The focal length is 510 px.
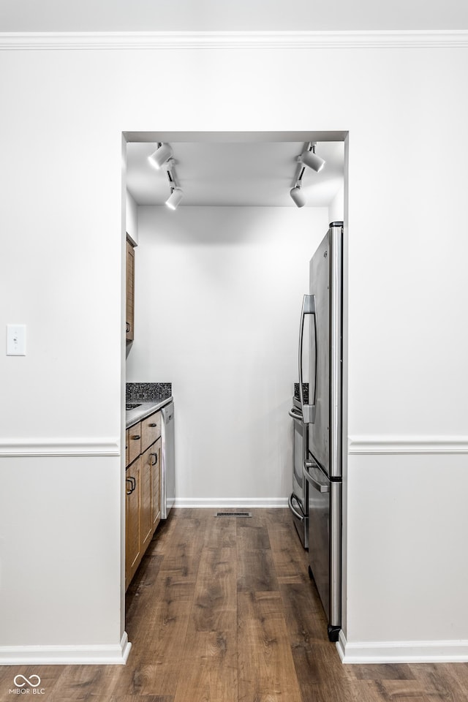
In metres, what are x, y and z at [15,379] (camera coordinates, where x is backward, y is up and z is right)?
(-2.17, -0.12, -0.93)

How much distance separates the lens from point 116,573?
7.12ft

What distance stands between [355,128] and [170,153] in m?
1.25

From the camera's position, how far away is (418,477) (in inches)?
86.1

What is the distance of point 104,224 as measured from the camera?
2170 millimetres

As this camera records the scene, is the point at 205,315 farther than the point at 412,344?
Yes

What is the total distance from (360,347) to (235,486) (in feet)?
8.40

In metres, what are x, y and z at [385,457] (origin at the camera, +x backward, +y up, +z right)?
(-2.18, -0.46, 0.65)

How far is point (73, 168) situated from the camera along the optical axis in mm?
2166

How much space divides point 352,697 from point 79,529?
49.4 inches

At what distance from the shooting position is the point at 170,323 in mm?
4441

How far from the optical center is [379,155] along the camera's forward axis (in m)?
2.17

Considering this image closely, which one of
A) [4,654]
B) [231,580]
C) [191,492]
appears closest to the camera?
[4,654]

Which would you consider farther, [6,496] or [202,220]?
[202,220]

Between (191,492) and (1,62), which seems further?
(191,492)

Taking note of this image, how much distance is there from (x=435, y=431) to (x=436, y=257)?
0.75m

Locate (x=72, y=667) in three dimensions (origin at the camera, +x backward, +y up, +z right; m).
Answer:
(-2.10, -1.31, -0.67)

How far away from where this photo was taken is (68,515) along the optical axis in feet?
7.11

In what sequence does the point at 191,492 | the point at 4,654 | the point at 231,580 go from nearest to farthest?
the point at 4,654, the point at 231,580, the point at 191,492

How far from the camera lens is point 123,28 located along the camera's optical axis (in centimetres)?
212

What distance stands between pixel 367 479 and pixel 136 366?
2.70 m

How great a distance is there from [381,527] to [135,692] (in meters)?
1.17

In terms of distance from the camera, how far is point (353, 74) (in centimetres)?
216
